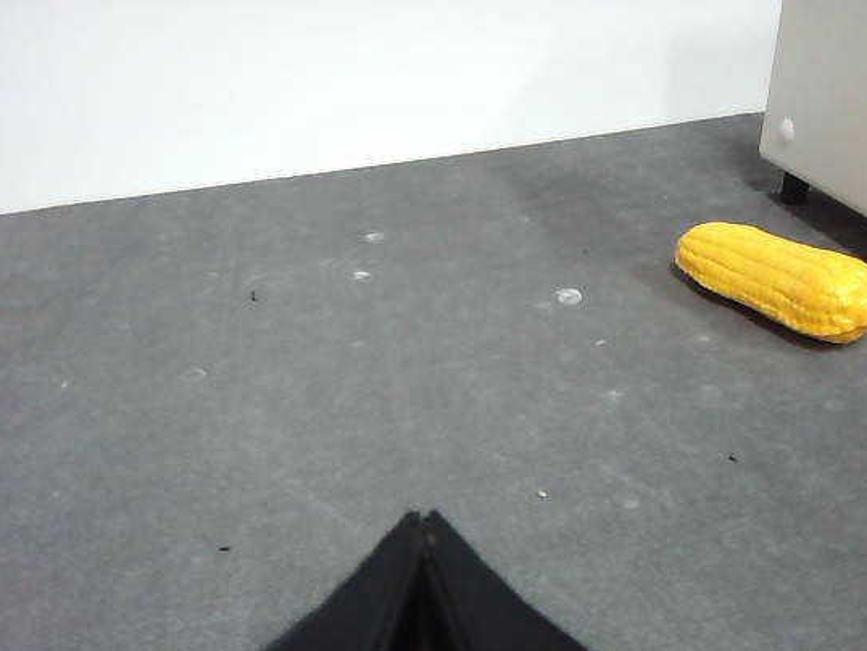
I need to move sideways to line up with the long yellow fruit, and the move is 19.8 cm to the right.
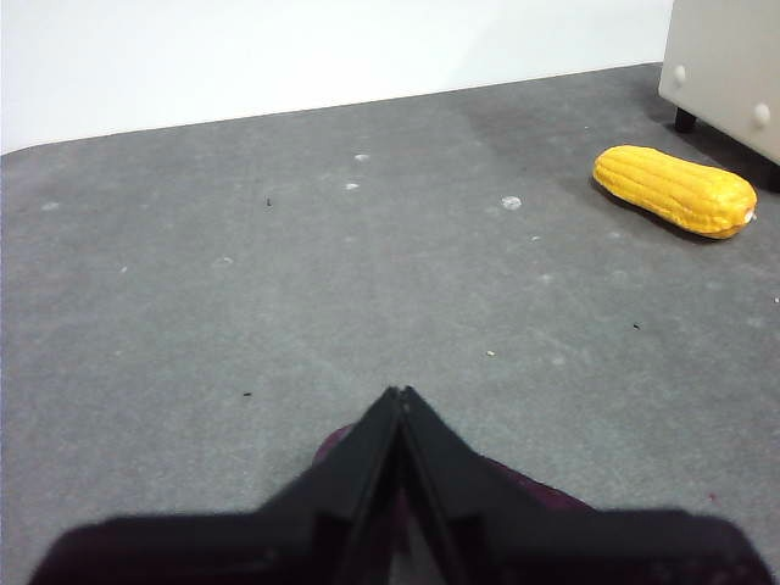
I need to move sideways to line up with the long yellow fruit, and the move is 19.7 cm to the right.
